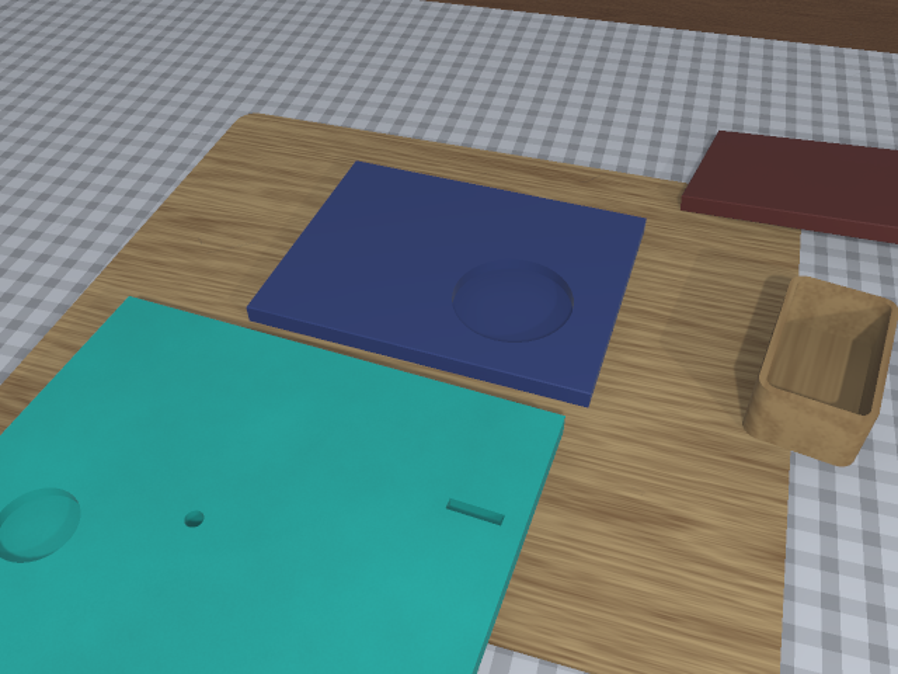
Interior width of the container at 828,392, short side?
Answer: approx. 0.036 m
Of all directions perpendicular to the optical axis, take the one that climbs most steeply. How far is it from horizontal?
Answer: approx. 44 degrees
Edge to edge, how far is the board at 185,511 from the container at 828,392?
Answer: approx. 0.070 m
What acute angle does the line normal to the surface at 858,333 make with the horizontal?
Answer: approx. 1 degree
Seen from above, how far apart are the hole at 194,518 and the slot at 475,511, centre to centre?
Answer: approx. 0.097 m
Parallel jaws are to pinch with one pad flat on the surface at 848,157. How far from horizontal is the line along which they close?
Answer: approx. 81 degrees
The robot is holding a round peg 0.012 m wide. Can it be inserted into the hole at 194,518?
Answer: no
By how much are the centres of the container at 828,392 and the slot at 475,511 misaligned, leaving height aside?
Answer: approx. 0.151 m
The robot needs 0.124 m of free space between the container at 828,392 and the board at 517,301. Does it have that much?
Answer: no
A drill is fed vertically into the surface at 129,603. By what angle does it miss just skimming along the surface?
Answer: approx. 90 degrees
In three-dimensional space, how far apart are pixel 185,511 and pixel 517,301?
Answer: approx. 0.165 m
